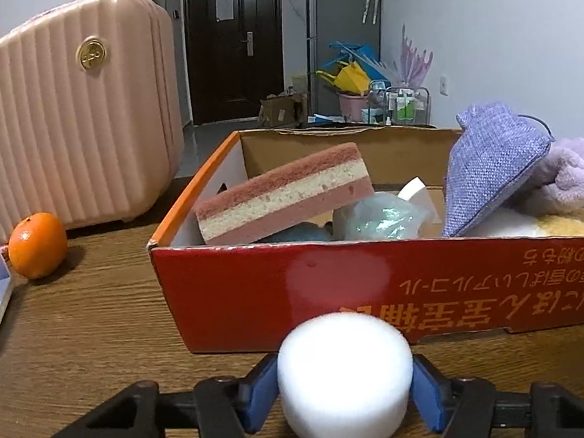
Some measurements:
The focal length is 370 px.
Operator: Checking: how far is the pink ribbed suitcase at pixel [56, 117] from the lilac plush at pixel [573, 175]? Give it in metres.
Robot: 0.411 m.
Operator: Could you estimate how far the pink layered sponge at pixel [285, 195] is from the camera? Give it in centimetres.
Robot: 19.0 cm.
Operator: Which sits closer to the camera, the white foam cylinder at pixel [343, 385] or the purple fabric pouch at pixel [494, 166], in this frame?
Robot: The white foam cylinder.
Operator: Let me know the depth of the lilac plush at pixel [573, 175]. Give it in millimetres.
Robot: 185 mm.
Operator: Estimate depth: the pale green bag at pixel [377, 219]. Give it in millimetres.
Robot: 215 mm.
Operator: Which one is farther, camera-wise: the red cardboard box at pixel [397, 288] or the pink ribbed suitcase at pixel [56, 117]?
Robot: The pink ribbed suitcase.
